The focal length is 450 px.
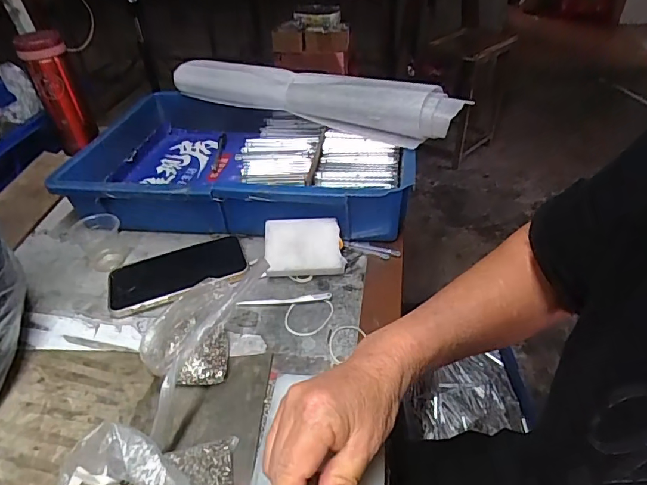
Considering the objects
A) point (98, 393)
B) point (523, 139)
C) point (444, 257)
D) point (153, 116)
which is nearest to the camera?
point (98, 393)

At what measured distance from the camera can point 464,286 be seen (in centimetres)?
35.4

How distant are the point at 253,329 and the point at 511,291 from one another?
237mm

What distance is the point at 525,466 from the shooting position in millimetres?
292

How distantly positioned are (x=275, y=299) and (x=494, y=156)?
1542mm

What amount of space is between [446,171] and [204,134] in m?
1.161

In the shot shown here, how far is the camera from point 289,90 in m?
0.578

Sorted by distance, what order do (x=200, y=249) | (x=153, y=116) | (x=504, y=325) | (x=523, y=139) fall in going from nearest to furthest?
(x=504, y=325), (x=200, y=249), (x=153, y=116), (x=523, y=139)

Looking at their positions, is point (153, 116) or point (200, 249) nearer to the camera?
point (200, 249)

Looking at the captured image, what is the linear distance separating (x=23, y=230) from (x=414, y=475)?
0.527m

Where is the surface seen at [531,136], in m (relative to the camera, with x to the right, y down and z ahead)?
(0.857, -0.438, 1.855)

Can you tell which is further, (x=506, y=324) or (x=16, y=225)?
(x=16, y=225)

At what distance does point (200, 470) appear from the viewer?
317mm

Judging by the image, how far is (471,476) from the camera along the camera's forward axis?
1.338 ft

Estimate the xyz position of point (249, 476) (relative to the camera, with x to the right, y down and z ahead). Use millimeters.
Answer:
(-54, 171, 332)

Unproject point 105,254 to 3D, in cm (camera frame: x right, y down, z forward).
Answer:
(-25.3, 1.4, 53.1)

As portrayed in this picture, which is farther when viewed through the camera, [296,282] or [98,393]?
[296,282]

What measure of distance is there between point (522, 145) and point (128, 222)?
1670 mm

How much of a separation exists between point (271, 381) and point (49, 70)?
51.2 cm

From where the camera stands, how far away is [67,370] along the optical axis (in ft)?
1.353

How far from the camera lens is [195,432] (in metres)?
0.361

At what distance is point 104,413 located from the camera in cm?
37.7

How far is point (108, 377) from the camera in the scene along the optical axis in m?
0.404
